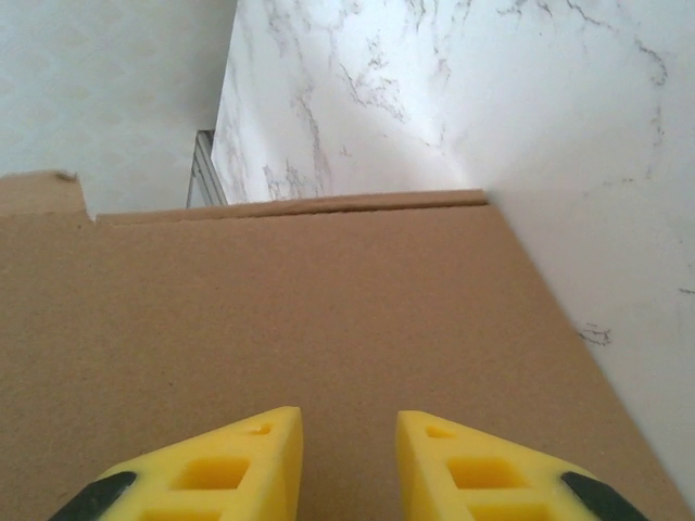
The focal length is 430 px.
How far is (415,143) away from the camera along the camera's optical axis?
0.785 feet

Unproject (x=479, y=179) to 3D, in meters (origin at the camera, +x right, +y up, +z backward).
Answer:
(0.063, 0.040, -0.204)

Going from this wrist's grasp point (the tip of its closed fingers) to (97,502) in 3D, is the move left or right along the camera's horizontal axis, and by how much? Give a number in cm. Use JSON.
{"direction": "left", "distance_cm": 3.4}

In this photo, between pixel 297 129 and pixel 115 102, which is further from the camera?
pixel 115 102

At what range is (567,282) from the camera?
6.76 inches

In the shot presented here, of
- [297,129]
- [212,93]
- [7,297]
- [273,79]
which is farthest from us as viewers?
[212,93]

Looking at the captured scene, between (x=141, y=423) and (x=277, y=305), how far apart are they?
0.165 ft

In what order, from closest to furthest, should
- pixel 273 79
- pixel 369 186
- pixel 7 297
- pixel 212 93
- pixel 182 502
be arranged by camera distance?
pixel 182 502 < pixel 7 297 < pixel 369 186 < pixel 273 79 < pixel 212 93

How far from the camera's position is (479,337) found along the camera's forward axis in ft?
0.504

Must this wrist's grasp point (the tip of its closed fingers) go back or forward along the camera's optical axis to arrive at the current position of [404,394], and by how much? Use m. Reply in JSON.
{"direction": "forward", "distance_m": 0.040}

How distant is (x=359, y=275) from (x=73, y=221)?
9.6 cm

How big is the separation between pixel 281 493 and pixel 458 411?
79mm

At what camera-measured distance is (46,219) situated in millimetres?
134

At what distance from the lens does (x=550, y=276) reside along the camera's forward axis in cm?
17.8

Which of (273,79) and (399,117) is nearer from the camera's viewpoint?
(399,117)

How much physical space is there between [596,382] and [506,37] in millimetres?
147

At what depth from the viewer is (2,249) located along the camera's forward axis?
0.413 ft

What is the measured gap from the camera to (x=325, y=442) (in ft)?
0.388

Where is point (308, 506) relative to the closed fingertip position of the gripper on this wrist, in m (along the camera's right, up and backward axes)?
(-0.010, -0.026, -0.015)

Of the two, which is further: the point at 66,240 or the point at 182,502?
the point at 66,240

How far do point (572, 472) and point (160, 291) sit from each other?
115 mm

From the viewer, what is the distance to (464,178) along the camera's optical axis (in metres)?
0.212

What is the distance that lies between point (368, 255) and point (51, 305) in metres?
0.101

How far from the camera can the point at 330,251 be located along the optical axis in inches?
6.16

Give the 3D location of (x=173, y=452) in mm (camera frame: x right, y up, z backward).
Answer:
(-29, -31, -70)

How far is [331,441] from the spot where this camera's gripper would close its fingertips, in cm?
2.9

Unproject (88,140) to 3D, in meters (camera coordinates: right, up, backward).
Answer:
(-0.340, 0.162, -0.556)
